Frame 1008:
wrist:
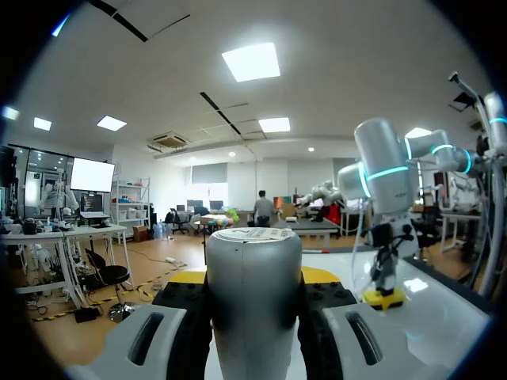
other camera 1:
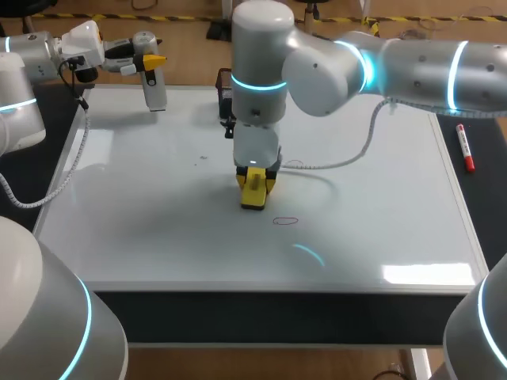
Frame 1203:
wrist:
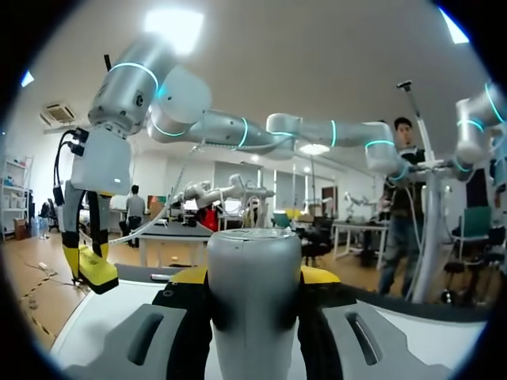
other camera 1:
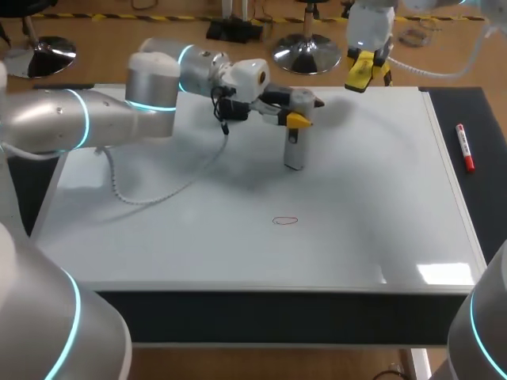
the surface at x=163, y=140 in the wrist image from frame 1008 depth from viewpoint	350 centimetres.
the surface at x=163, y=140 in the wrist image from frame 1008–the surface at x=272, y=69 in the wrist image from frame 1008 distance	314 centimetres.
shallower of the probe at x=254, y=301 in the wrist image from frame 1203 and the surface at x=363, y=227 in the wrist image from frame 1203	The probe at x=254, y=301 in the wrist image from frame 1203.
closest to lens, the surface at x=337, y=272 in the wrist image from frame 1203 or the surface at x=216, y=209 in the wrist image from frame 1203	The surface at x=337, y=272 in the wrist image from frame 1203.
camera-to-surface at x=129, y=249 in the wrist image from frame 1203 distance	271 centimetres.
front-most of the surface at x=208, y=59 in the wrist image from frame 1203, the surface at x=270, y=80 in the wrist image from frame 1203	The surface at x=208, y=59 in the wrist image from frame 1203.
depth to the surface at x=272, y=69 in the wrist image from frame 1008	161 centimetres.
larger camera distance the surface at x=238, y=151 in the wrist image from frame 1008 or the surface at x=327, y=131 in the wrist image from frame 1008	The surface at x=238, y=151 in the wrist image from frame 1008.
